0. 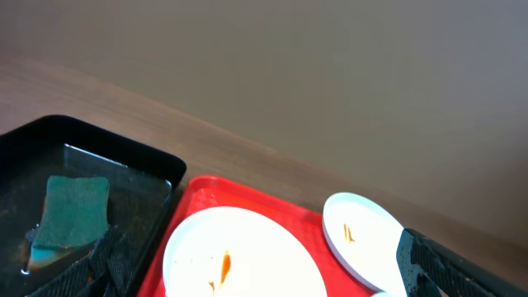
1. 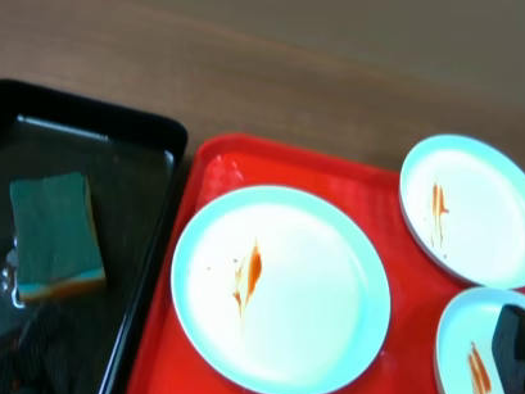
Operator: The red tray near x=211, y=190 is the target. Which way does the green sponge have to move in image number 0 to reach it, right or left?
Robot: right
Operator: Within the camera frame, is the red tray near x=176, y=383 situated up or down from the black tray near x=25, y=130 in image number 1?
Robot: down
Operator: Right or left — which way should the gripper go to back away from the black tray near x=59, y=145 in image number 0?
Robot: right
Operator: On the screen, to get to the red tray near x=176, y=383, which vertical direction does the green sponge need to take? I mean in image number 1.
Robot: down
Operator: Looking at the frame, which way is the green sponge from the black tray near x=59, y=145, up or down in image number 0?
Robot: down
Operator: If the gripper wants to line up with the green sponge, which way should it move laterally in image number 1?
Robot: left
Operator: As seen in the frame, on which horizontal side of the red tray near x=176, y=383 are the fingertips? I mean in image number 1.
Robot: right
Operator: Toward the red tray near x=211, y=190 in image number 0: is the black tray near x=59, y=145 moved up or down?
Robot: down
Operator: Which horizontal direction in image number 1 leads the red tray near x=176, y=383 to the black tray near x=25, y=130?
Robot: left
